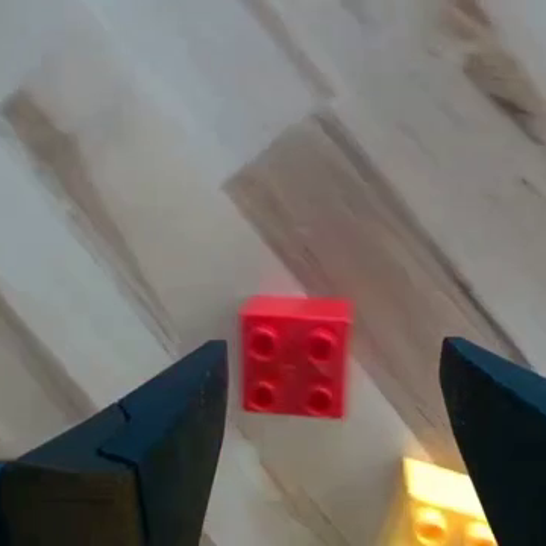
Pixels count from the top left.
How much left-right adjustment before the fingers are lined up with the square red block at <296, 355>, in mm? Digits only. Count right as positive. Answer: -10
tcp to the yellow block at <446, 502> along the approach axis, how far
Answer in mm. Digits only. Answer: 21
How far forward is the square red block at <296, 355>, measured from the fingertips along where the gripper points, in mm? Digits only. Answer: 31
Distance and direction, both horizontal and vertical, from the gripper's aim to the yellow block at <446, 502>, in mm? Digits only. Count right and down as positive. Answer: [37, 64]
